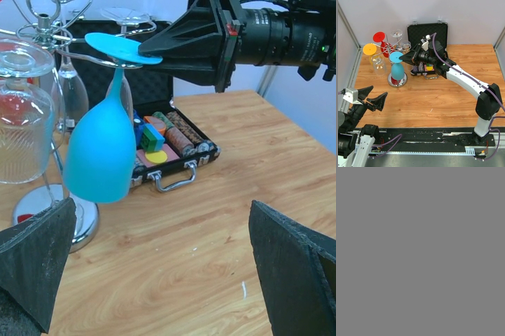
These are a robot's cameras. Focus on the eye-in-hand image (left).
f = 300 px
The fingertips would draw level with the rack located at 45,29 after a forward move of twenty-three centimetres.
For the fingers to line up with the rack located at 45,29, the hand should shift twelve centimetres to the left.
